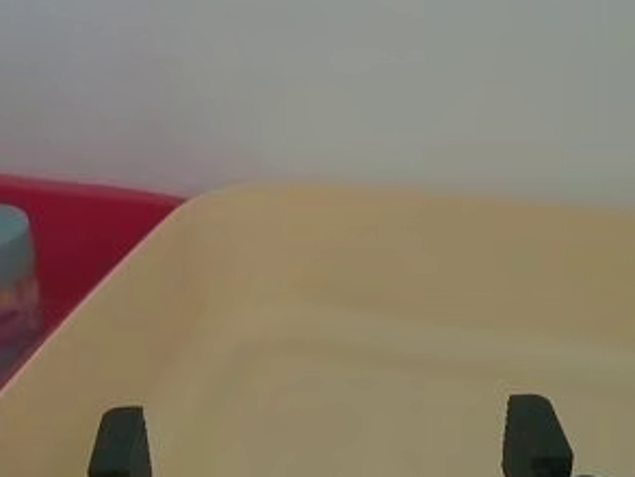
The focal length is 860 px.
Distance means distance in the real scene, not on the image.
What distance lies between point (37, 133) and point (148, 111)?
69mm

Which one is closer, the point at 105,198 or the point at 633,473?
the point at 633,473

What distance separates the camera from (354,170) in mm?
421

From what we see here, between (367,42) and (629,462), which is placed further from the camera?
(367,42)

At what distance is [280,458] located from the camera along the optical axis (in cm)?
35.9

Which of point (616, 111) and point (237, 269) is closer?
point (616, 111)

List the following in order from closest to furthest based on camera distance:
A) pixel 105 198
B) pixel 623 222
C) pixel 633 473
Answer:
pixel 633 473, pixel 623 222, pixel 105 198

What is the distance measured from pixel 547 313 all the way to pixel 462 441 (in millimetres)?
81

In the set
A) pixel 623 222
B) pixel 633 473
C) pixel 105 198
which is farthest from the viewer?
pixel 105 198

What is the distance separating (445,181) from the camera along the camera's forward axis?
1.341 feet

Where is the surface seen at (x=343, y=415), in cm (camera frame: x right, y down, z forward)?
(1.1, 7.9, 38.2)

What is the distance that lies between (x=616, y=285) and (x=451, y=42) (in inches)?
5.25

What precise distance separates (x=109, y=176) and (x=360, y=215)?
144 mm

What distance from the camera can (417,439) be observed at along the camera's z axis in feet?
1.20

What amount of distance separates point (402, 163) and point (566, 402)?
0.13 metres

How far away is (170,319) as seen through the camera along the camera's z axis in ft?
1.27

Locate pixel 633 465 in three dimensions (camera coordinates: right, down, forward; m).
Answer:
(0.125, 0.090, 0.339)

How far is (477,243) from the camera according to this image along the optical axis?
0.41 metres

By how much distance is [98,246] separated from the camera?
0.44 meters

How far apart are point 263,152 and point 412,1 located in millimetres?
107

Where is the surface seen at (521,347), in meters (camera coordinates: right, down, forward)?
(0.097, 0.052, 0.410)

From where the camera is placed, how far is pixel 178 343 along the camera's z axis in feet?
1.30

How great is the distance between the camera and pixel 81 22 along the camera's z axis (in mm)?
427
